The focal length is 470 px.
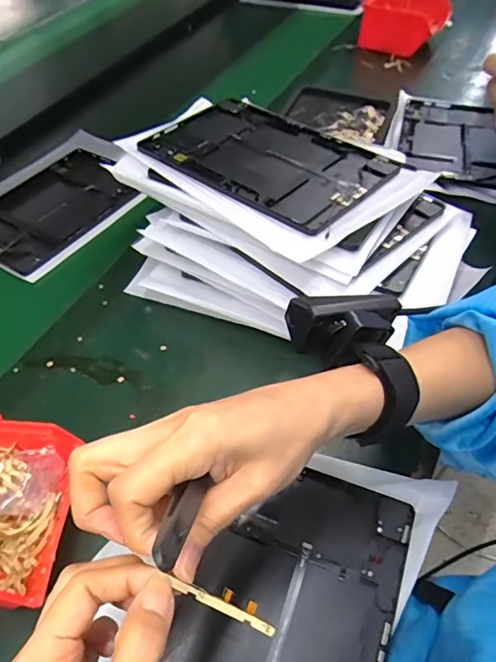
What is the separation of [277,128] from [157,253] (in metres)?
0.21

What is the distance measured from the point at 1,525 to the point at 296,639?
22.4cm

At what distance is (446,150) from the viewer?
695 mm

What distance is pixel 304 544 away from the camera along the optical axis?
33.1cm

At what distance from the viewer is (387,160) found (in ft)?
1.75

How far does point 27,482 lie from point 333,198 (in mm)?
376

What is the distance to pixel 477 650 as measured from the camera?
24.6cm

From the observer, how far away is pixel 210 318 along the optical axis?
1.618ft

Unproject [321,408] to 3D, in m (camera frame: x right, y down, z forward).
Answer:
(0.036, 0.040, 0.239)

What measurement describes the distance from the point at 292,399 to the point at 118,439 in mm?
88

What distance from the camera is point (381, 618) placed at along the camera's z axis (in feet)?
0.99

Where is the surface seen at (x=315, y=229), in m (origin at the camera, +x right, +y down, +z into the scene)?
(0.058, -0.086, 0.441)

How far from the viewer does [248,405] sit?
22.0cm

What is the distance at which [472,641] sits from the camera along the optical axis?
0.837ft

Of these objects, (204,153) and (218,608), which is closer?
(218,608)

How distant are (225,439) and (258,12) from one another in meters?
1.29

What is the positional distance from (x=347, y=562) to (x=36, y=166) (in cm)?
67.1

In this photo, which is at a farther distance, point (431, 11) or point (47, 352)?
point (431, 11)

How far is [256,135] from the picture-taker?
56.2cm

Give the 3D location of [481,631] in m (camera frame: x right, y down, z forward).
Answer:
(0.129, 0.167, 0.252)

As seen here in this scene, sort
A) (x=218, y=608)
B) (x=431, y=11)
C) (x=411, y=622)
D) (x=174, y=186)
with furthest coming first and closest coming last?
(x=431, y=11)
(x=174, y=186)
(x=411, y=622)
(x=218, y=608)

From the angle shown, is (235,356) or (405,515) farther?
(235,356)

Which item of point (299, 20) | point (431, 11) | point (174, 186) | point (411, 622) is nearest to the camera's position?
point (411, 622)
